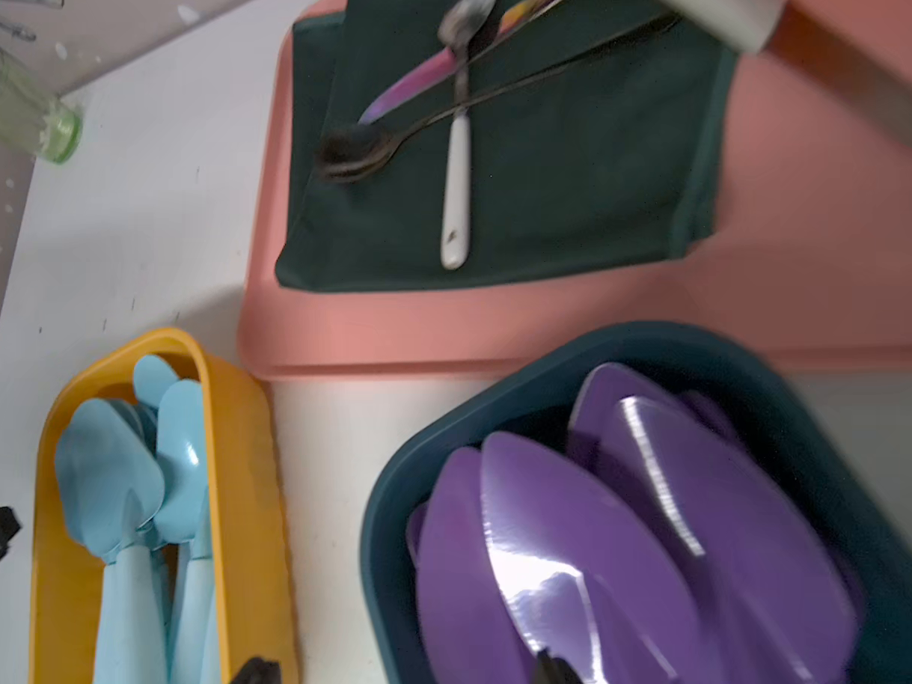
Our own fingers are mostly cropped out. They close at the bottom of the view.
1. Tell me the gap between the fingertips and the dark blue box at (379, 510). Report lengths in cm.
Around 12.0 cm
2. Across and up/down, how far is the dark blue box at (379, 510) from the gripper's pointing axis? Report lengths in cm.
1.0 cm left; 5.0 cm down
